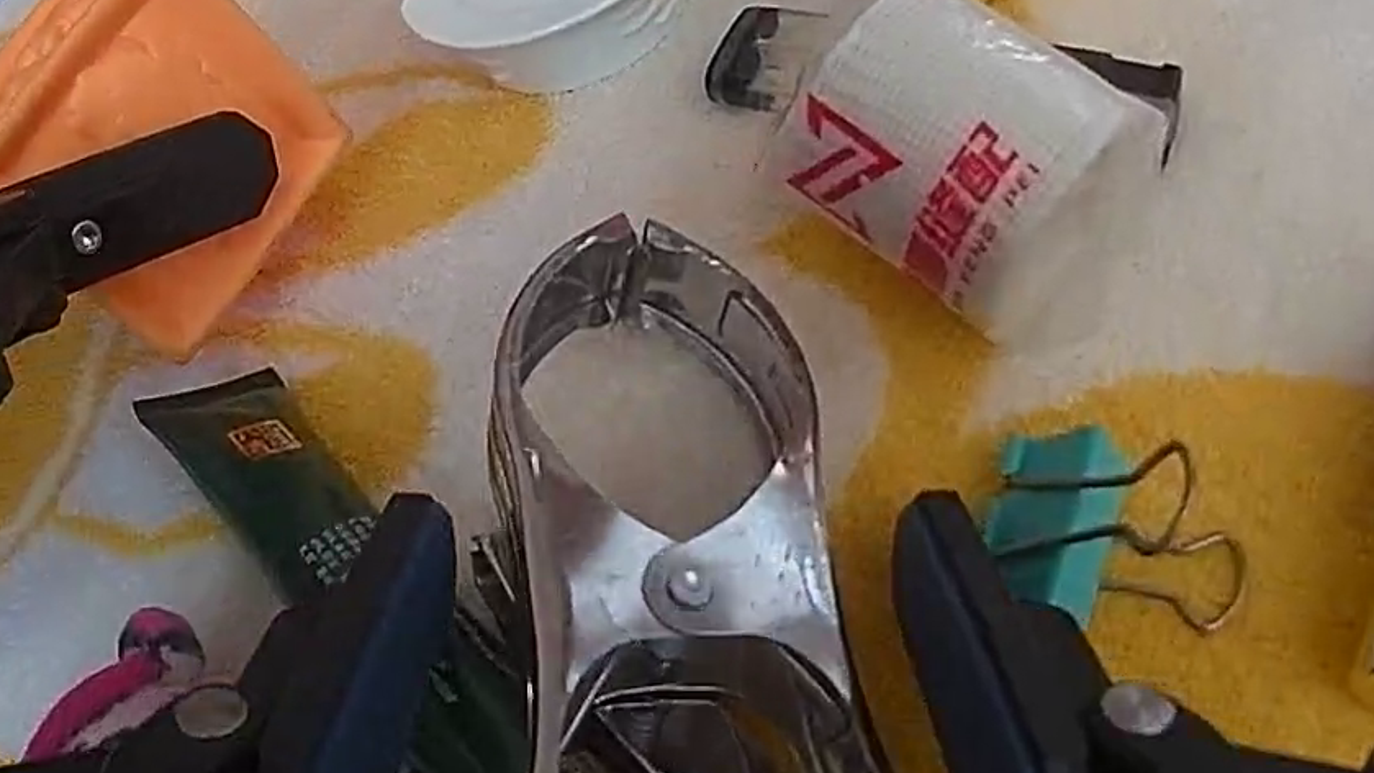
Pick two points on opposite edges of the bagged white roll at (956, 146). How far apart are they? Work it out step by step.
Physical span ≈ 3.5 cm
Edges: (881, 257), (1033, 36)
Span in the image = √((1033 - 881)² + (257 - 36)²) = 268 px
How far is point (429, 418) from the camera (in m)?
0.16
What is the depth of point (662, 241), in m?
0.15
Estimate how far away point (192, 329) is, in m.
0.16
